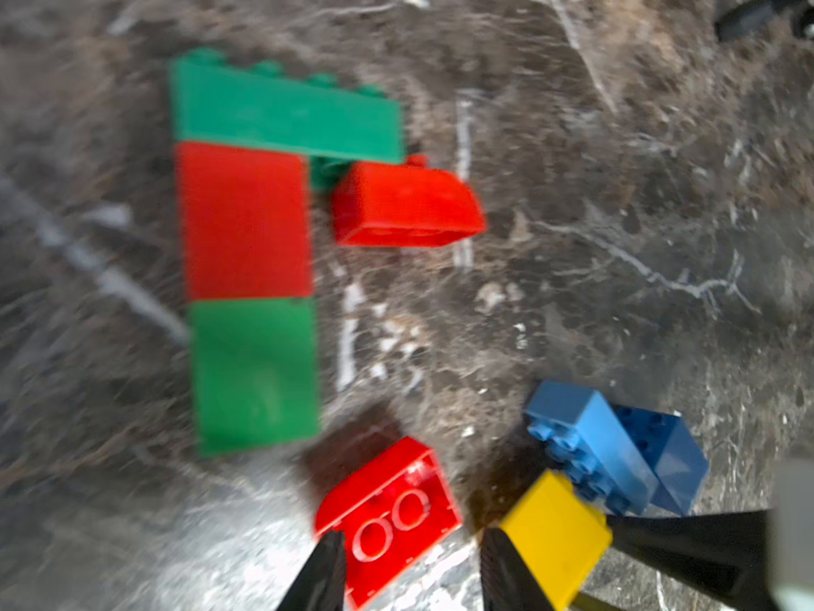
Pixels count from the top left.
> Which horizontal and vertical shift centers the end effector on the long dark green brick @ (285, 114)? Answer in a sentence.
The end effector points straight at the long dark green brick @ (285, 114) after shifting 3.5 cm left and 9.0 cm up.
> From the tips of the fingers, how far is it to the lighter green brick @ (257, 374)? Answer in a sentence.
Distance from the claw tips to the lighter green brick @ (257, 374) is estimated at 5.8 cm.
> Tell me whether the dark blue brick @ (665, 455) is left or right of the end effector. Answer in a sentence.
The dark blue brick @ (665, 455) is positioned to the gripper's right.
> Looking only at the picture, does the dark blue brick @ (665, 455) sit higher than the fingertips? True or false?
True.
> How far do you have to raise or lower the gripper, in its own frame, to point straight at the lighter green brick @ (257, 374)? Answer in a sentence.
The TCP, moving up or down in gripper coordinates to center on the lighter green brick @ (257, 374), needs to go 3.1 cm up.
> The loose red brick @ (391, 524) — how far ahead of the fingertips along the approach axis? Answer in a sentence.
Looking down the gripper's axis, the fingertips are behind the loose red brick @ (391, 524) by 3.0 cm.
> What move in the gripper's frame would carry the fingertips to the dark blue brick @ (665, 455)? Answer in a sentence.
The fingertips will meet the dark blue brick @ (665, 455) after a gripper-frame move of 12.7 cm right, 4.8 cm down and 7.9 cm forward.
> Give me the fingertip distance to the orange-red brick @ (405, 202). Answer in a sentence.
Measured from the fingertips, the orange-red brick @ (405, 202) is 9.4 cm away.
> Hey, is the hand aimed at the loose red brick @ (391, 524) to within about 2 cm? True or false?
false
